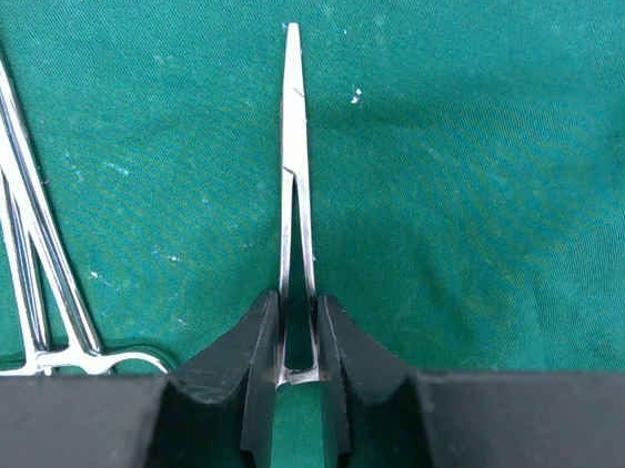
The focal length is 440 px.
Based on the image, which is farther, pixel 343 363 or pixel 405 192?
pixel 405 192

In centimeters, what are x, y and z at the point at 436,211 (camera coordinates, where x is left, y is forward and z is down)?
(-4.1, 14.7, -0.8)

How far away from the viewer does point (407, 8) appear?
0.431ft

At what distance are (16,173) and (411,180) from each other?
0.122 m

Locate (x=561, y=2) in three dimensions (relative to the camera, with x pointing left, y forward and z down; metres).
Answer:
(-0.076, 0.135, -0.070)

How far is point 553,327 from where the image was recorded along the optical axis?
0.528 ft

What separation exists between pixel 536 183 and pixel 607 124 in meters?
0.029

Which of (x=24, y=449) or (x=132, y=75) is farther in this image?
(x=132, y=75)

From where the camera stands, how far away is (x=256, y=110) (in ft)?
0.439

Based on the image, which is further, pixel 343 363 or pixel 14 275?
pixel 14 275

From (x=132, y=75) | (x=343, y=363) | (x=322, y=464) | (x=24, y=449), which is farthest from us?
(x=322, y=464)

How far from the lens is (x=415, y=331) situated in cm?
15.6

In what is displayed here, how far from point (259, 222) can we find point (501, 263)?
85 millimetres

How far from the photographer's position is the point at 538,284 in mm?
156

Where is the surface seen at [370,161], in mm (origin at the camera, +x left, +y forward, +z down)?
(-18, 141, -23)

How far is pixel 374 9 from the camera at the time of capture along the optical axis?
130mm

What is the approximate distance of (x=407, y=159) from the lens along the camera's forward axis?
0.466ft

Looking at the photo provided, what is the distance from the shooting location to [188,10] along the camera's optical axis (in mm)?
125

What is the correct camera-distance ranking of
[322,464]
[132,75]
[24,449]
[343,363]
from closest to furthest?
1. [24,449]
2. [343,363]
3. [132,75]
4. [322,464]

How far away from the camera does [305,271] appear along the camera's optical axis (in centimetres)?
14.5

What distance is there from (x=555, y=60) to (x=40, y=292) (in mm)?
181

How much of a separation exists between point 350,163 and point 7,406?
11.9cm

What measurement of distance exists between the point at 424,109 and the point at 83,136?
0.105m
